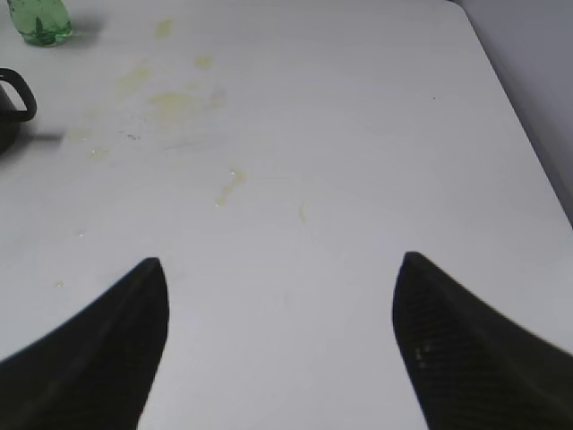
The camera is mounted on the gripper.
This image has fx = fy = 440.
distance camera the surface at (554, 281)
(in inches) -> 13.9 in from the camera.
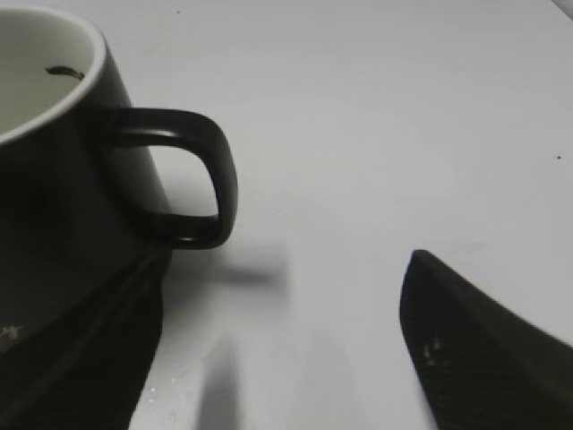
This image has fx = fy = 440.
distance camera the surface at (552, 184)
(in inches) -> 8.2 in from the camera.
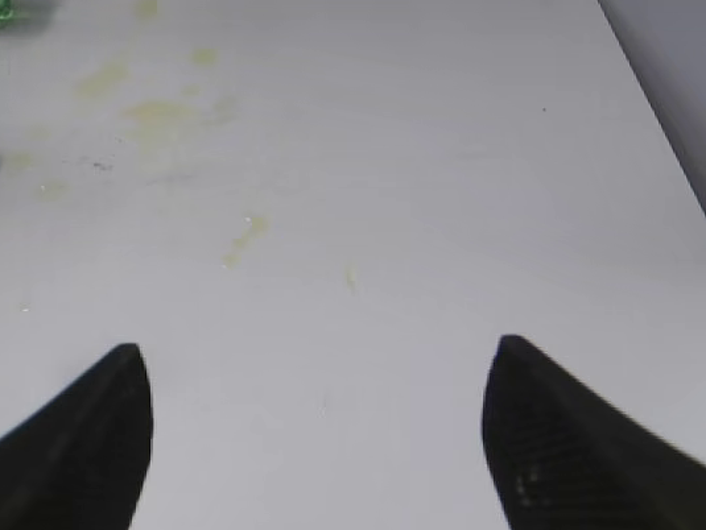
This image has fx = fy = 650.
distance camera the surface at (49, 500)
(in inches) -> 3.0 in from the camera.
